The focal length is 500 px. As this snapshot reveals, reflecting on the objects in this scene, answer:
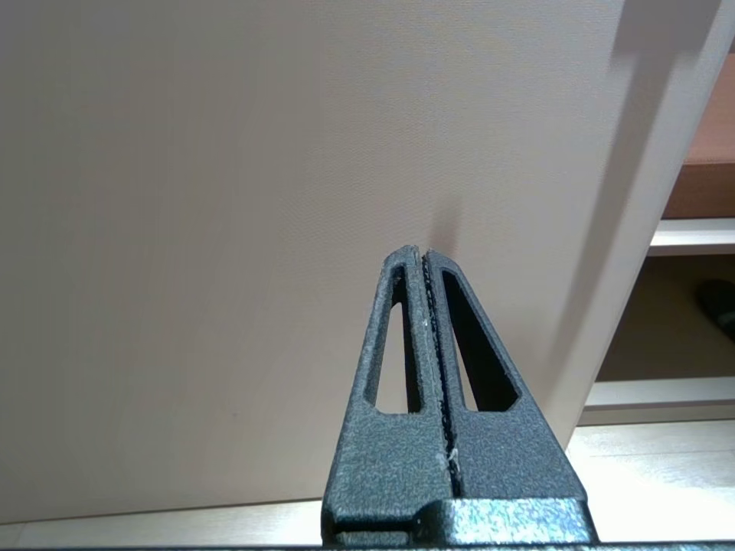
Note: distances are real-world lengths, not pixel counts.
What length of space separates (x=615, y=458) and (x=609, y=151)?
641 millimetres

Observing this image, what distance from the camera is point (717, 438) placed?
89.2cm

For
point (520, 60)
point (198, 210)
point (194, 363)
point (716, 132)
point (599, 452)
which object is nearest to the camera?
point (520, 60)

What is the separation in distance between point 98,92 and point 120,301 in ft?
0.74

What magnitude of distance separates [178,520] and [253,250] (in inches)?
22.42

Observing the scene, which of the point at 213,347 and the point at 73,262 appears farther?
the point at 213,347

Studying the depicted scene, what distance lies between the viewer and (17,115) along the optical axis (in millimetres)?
407

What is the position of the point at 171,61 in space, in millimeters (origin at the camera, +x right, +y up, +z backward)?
(-151, 165, -387)

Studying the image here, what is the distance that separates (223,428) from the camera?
0.69 metres

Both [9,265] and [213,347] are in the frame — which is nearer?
[9,265]

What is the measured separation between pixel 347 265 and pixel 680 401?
728mm

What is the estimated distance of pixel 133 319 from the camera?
0.55 m

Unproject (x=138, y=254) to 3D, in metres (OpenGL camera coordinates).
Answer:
(-0.228, 0.021, -0.498)

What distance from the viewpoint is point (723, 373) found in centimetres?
93.3

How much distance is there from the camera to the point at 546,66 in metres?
0.41

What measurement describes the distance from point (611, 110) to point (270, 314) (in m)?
0.39

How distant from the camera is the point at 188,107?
1.345 feet

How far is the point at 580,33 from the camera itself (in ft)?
1.28

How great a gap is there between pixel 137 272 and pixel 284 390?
23.7 cm

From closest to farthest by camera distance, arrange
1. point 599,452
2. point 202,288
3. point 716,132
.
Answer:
point 202,288 → point 716,132 → point 599,452

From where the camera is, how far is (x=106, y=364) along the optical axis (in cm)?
59.6

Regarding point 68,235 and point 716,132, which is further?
point 716,132

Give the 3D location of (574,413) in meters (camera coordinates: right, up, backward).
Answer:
(0.299, -0.201, -0.720)
